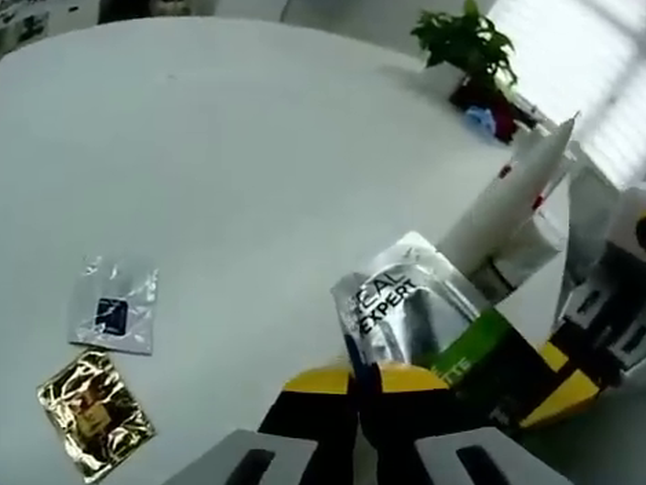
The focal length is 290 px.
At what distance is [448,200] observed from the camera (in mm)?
368

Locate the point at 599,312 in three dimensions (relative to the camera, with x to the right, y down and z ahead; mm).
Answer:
(172, 46, 117)

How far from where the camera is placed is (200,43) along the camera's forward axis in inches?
19.08

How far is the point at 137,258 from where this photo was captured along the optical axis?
0.17m

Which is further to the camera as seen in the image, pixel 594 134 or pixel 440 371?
pixel 594 134

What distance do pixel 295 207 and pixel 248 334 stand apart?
0.12 metres

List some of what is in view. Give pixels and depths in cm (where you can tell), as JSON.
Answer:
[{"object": "clear packet", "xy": [115, 306]}, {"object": "white table", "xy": [204, 146], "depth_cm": 27.1}]

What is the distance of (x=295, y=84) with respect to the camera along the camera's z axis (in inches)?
17.84

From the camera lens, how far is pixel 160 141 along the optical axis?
0.25m

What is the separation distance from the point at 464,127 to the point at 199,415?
0.83m

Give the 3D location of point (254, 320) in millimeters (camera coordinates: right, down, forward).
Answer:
(-45, 49, 179)

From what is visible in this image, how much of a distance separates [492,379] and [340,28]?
3019mm

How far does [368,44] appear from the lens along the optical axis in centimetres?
113.7

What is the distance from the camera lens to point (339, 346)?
18.5 centimetres

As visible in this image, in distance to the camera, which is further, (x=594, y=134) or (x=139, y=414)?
(x=594, y=134)

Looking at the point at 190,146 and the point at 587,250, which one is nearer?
the point at 190,146

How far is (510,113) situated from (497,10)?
61.50 inches

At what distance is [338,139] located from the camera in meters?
0.36
